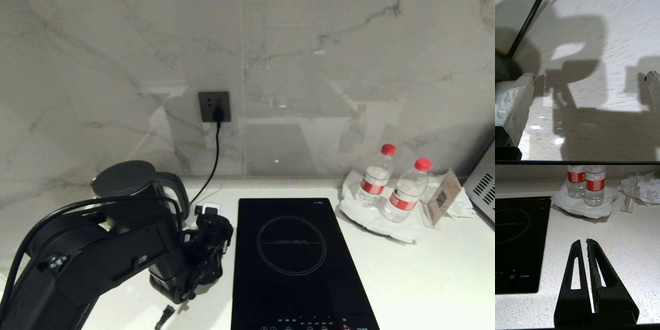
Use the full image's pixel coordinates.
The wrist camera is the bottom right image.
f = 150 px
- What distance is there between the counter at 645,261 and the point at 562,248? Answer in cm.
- I get 22.9 centimeters.
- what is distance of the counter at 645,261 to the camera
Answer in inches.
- I'd estimate 15.5 inches.
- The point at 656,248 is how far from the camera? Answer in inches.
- Looks like 16.7 inches.
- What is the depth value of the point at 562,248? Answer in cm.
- The depth is 43.0 centimeters.
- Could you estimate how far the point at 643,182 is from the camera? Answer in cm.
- Around 56.9 centimeters.
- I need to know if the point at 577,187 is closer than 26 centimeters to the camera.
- No
